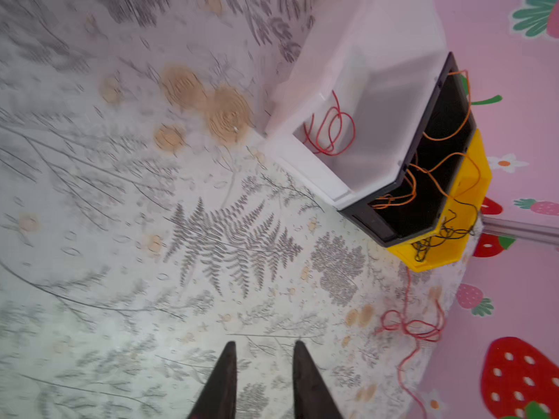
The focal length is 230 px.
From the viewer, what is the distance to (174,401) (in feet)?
0.731

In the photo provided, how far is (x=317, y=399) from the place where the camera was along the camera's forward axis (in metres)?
0.063

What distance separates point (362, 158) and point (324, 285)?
0.165 meters

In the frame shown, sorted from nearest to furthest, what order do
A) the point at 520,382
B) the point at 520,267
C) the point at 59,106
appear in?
the point at 59,106
the point at 520,382
the point at 520,267

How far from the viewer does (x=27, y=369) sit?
0.501 feet

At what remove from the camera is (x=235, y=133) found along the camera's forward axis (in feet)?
0.713

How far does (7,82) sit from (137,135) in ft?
0.226

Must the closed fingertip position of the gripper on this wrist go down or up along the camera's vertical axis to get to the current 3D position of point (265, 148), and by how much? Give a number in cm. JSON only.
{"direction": "up", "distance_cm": 10.3}

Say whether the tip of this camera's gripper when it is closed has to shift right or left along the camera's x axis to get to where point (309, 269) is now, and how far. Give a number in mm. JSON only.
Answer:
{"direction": "right", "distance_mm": 44}

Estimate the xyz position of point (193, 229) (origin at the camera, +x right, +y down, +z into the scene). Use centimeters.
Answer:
(-7.9, 1.8, 20.8)

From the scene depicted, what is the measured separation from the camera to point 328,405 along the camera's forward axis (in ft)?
0.203

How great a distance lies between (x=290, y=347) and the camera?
1.010 feet

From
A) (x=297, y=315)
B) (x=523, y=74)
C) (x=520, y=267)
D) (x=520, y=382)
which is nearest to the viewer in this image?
(x=297, y=315)

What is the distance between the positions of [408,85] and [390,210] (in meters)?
0.153

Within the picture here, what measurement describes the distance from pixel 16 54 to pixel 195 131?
0.352 feet

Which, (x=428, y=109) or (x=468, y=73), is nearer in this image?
(x=428, y=109)

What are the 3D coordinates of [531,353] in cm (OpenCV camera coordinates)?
(57.7, 30.9, 55.9)

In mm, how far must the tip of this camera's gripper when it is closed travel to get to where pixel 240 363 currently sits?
209

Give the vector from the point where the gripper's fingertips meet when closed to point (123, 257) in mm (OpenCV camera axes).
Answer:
(-118, -19, 87)

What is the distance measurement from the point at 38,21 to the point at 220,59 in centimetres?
11.4

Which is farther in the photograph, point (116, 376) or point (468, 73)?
point (468, 73)

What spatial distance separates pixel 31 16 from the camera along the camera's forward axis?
0.134 m

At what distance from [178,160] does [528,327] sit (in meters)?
0.834

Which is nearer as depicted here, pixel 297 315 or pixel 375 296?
pixel 297 315

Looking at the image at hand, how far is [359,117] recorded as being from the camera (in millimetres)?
295

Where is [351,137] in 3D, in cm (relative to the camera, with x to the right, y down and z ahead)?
(8.5, -8.0, 29.0)

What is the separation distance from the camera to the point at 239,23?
0.669ft
